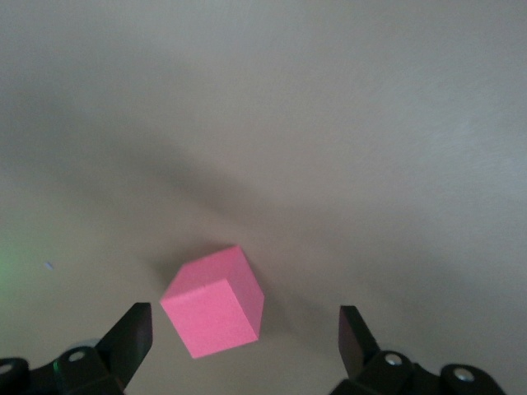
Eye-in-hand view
Check whether the width of the pink block is under 5 cm. (yes/no) -> no
Checking: how far is the pink block from my camera right now? -> Maybe 24.0 cm.
